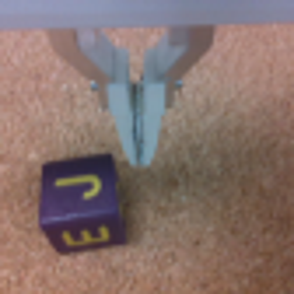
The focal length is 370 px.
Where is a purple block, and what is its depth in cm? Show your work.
Location: (78, 208)
Endpoints: (73, 162), (84, 245)
Size in pixels = √((84 - 73)² + (245 - 162)²) = 84 px
Actual size ≈ 4.1 cm
Distance from the camera = focal length · actual size / size in pixels = 370 · 4.1 / 84 = 18.1 cm
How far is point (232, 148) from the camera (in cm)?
22.1
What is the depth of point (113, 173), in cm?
17.7
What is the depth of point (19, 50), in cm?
28.8
